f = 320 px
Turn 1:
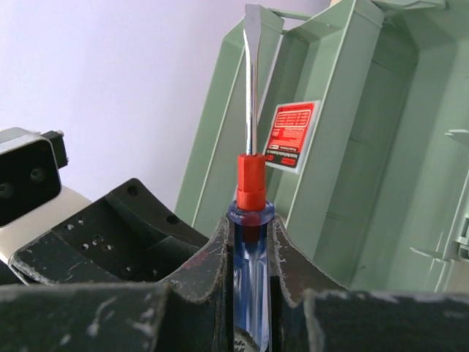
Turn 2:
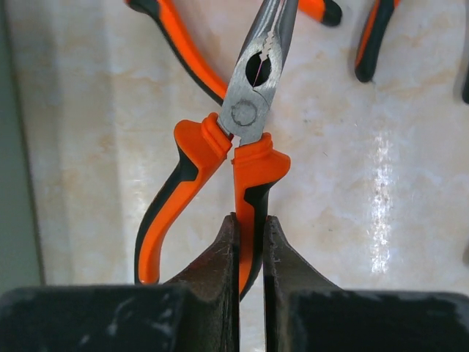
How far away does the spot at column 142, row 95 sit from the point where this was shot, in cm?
25.0 cm
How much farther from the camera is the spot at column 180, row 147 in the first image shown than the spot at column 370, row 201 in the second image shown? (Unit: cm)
54.3 cm
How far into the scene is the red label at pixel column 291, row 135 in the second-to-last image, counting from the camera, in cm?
36.8 cm
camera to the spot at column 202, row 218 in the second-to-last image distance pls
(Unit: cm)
42.7 cm
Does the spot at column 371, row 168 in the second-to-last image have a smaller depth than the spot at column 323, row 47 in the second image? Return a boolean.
False
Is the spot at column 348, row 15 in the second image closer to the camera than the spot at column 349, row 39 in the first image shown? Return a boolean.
True
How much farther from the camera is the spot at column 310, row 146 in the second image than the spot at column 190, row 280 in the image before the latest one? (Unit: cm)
14.8 cm
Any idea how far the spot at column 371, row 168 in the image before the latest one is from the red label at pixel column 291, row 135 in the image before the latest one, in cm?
14.3 cm
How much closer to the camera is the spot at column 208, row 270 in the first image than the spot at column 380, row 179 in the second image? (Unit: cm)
13.3 cm
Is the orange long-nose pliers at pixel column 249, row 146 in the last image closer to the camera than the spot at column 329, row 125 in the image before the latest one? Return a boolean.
True
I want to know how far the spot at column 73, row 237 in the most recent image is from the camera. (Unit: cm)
28.1 cm
